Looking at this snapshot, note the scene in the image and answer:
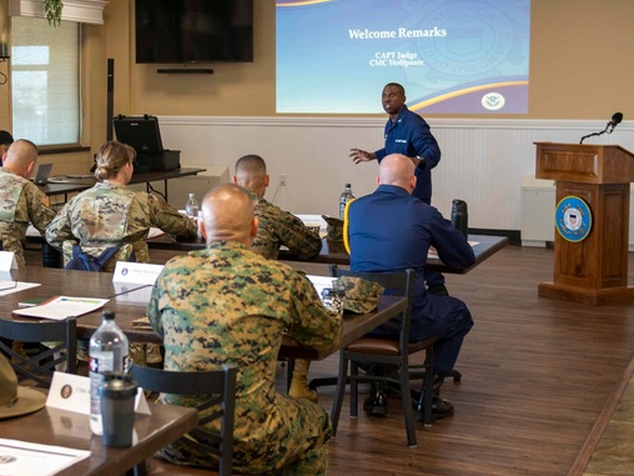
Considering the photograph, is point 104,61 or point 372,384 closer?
point 372,384

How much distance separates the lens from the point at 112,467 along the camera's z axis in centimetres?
239

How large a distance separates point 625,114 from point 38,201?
7.58 metres

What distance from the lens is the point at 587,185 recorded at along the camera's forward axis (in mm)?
8737

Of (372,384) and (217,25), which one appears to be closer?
(372,384)

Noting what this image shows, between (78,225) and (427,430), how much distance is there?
2044 millimetres

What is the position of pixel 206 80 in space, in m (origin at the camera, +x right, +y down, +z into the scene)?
(-1.33, -1.90, 13.76)

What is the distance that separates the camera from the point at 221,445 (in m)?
3.29

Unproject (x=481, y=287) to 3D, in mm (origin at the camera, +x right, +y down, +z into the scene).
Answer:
(1321, 403, 9501)

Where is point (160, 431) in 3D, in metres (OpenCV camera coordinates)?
(-0.36, 0.45, 2.63)

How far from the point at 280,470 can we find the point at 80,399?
0.92 metres

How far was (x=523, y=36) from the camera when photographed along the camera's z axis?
1236 cm

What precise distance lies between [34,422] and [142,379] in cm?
52

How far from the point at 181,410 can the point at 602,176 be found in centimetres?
633

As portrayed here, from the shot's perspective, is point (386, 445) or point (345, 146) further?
point (345, 146)

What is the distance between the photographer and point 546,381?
6.48m

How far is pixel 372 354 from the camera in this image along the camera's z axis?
17.3 ft

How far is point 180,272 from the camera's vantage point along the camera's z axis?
342 cm

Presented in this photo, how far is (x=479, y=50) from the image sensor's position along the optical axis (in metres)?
12.5

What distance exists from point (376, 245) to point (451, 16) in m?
7.55

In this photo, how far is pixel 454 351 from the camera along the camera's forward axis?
19.1ft
